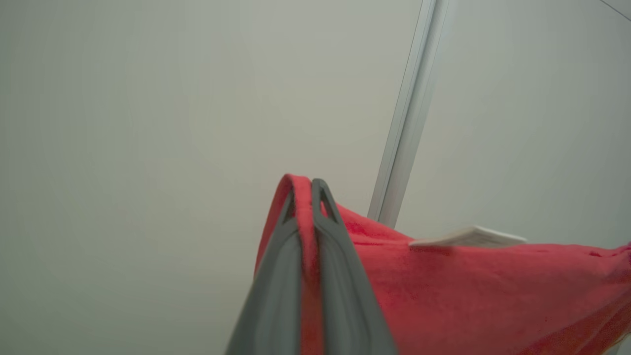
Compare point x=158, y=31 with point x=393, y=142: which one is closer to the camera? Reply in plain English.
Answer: Between point x=393, y=142 and point x=158, y=31, the nearer to the camera turns out to be point x=158, y=31.
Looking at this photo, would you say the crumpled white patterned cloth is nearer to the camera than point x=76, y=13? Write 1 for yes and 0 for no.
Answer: I'd need a view that shows the crumpled white patterned cloth, and this one doesn't.
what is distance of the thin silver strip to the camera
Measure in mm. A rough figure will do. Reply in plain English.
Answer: In camera coordinates, the thin silver strip has a depth of 497 mm.
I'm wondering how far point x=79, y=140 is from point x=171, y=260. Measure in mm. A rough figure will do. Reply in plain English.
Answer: A straight line from point x=171, y=260 to point x=79, y=140 would be 235 mm long.
